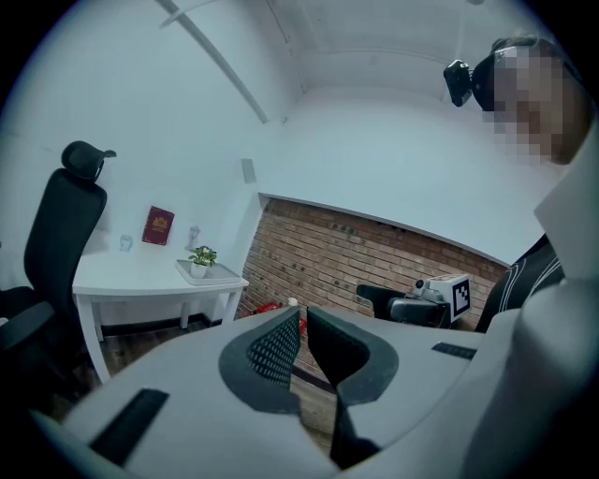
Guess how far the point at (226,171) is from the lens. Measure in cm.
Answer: About 103.4 cm.
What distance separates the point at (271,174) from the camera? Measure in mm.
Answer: About 1211 mm.
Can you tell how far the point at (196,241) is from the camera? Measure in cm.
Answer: About 97.2 cm.
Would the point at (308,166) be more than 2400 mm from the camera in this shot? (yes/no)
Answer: No.
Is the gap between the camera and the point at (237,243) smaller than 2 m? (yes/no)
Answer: Yes.
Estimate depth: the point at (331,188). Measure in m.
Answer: About 0.991 m.
